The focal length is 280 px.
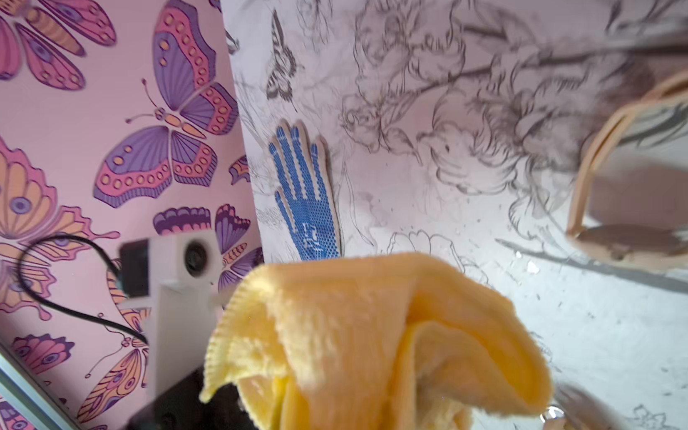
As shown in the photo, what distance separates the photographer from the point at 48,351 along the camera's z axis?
18.01 inches

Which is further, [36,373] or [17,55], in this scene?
[36,373]

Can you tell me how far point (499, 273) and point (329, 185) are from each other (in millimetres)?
174

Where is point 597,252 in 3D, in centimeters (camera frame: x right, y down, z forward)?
(10.3, 1.4, 11.2)

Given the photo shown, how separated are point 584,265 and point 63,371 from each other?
728 millimetres

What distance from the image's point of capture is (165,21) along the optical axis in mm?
394

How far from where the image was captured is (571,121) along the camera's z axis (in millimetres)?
128

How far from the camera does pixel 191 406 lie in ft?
0.435

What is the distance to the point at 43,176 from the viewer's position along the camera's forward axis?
375 millimetres

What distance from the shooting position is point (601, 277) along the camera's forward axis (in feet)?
0.454

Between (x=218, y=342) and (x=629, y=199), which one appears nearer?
(x=218, y=342)

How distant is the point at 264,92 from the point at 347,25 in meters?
0.165

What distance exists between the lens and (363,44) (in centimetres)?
20.6

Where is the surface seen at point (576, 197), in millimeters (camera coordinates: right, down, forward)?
(101, -7, 120)

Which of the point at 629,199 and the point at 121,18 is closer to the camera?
the point at 629,199

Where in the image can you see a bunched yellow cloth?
(370, 337)

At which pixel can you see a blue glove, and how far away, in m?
(306,200), 0.334 m

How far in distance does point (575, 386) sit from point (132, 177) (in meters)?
0.560

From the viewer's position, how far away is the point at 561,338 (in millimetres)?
163
